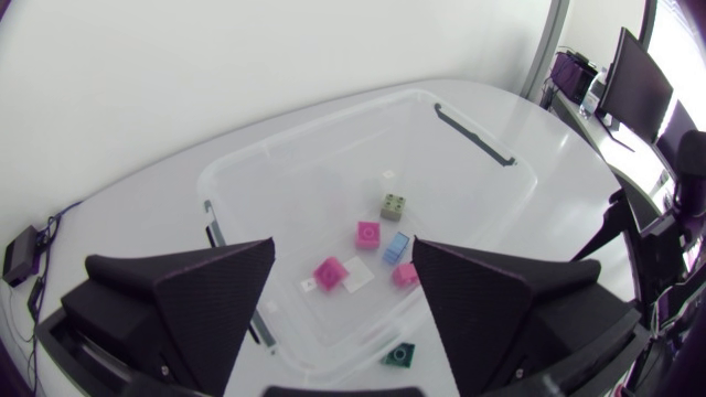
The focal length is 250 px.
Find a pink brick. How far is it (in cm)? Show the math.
Pixel: (329, 274)
Edges: (320, 265), (339, 284)
Size in the image = √((339 - 320)² + (284 - 265)²) = 27 px
Actual size ≈ 3.3 cm
Depth = focal length · actual size / size in the image = 250 · 3.3 / 27 = 30.6 cm
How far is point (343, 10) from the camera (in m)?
0.45
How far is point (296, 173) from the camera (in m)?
0.26
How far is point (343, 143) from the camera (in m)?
0.27
